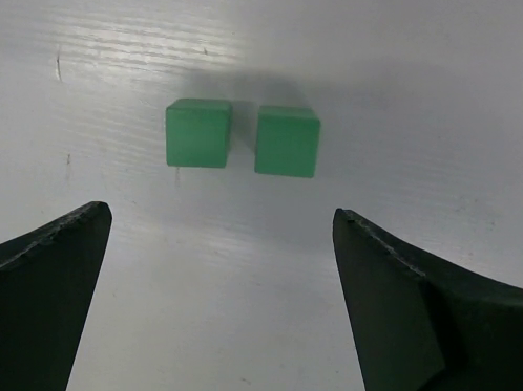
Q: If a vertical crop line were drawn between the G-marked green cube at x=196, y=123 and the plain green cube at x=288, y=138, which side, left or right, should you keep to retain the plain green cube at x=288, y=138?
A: right
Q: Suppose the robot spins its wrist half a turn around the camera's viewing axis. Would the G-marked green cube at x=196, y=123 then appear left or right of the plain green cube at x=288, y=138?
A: right
